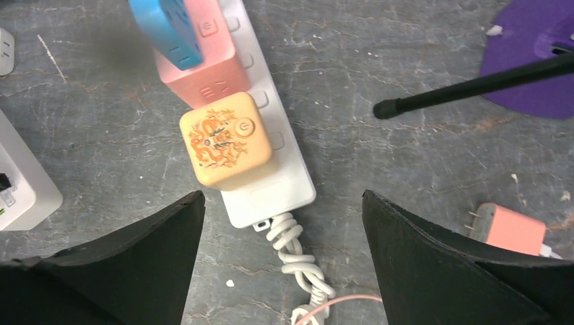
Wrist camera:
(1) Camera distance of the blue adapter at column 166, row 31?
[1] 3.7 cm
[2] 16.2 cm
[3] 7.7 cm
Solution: 2
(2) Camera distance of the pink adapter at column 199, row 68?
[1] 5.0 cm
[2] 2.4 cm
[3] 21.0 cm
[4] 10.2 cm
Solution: 3
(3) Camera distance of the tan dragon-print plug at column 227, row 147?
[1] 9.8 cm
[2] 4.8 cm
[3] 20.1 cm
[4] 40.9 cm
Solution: 3
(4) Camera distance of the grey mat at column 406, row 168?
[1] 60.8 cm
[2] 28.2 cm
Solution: 2
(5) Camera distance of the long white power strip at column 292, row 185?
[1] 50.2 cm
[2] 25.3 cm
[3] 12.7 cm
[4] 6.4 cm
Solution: 2
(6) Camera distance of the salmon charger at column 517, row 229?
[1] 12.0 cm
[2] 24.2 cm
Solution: 2
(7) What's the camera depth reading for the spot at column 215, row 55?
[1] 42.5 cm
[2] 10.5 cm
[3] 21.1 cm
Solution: 3
